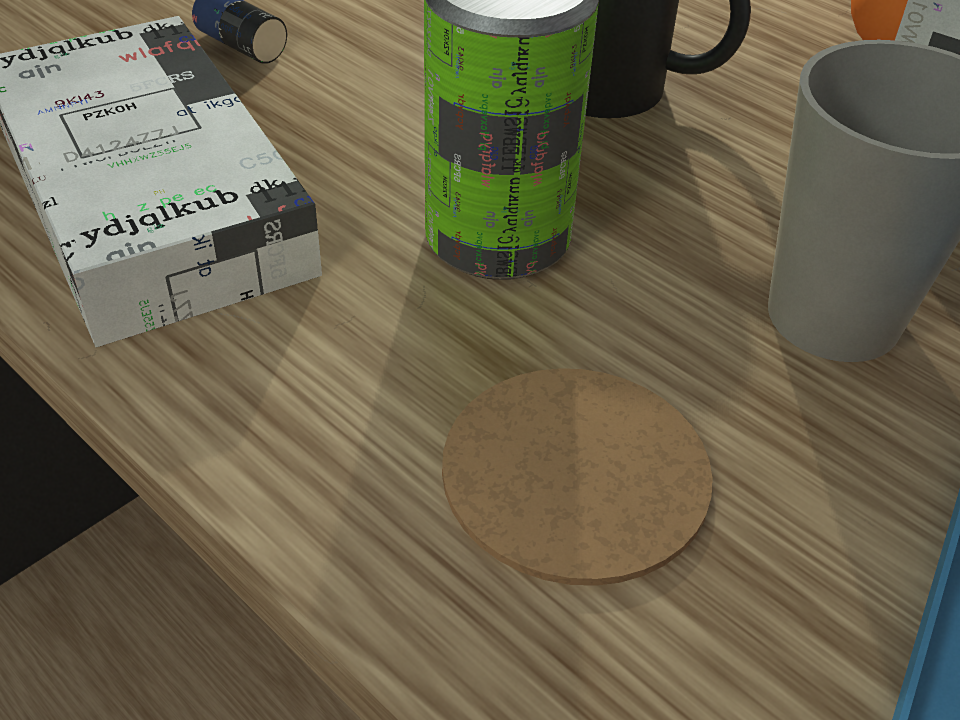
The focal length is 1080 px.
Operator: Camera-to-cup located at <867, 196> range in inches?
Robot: 14.8
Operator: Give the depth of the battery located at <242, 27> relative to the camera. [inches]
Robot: 22.7
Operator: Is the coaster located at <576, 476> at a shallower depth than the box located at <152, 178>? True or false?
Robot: True.
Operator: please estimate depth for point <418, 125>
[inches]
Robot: 21.8
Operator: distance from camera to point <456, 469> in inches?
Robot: 15.3
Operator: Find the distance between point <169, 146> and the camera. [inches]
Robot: 18.2
